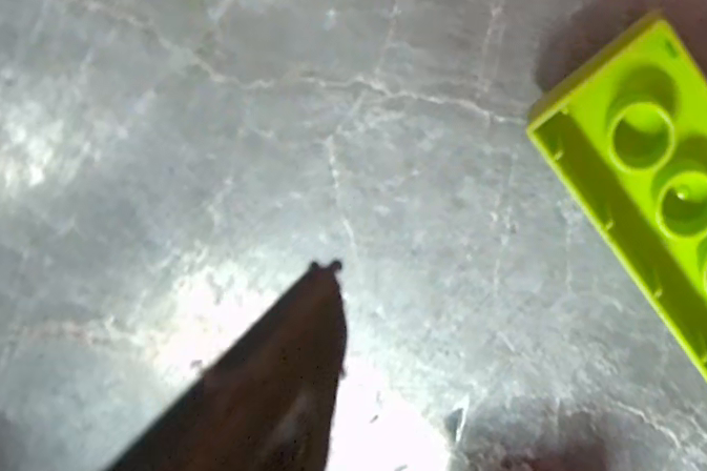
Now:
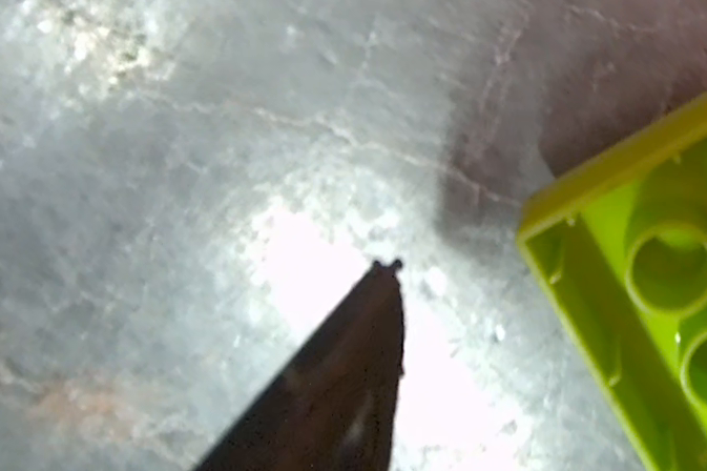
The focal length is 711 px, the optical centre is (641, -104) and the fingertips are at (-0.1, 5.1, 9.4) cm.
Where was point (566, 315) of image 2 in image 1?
[568, 182]
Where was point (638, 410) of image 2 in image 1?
[626, 248]
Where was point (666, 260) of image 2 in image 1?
[636, 138]
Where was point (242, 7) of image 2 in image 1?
[290, 0]
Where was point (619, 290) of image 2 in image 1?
[603, 161]
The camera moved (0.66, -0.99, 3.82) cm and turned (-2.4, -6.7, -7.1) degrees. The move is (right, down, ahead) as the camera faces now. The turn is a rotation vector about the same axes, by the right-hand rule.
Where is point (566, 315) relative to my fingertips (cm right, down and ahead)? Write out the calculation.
In image 1: (568, 182)
Lens distortion: small
With the camera's turn undone = (568, 182) rotated by (2.4, 6.7, 7.1) degrees = (620, 140)
Disparity in y = 140 - 315 = -175 px
Pixels from centre = 140 - (-104) = 244 px
Depth = (focal length * move down - pixels from centre * move ahead) / disparity = (711 * (-0.99) - 244 * 3.82) / (-175) = (-703.89 - 932.08) / (-175) = -1635.97 / (-175) = 9.3 cm
Right of the camera: about -1.0 cm
Down from the camera: about 5.2 cm
From the fingertips = (right, down, depth) - fingertips = (-1.0, 5.2, 9.3) - (-0.1, 5.1, 9.4) = (-0.9, 0.1, -0.1) cm
Would the fingertips close on that exact spot? yes
